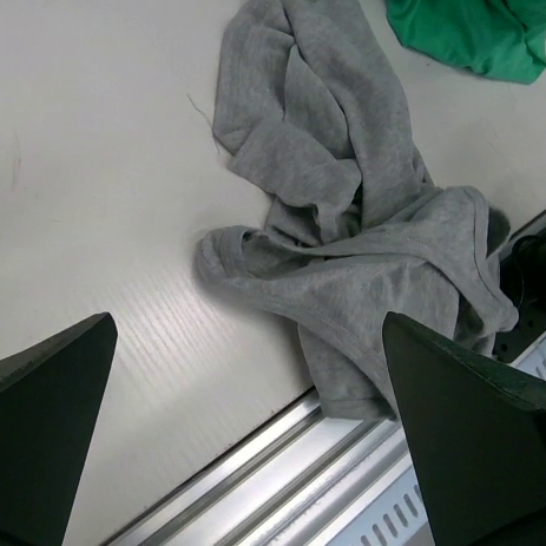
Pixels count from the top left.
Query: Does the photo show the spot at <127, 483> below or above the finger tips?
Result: below
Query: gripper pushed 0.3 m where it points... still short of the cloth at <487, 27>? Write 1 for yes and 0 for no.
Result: 1
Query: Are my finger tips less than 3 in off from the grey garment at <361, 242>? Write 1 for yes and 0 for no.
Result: 0
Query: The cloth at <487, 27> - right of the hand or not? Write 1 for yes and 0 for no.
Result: 1
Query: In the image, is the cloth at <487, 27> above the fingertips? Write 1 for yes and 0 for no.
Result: 1
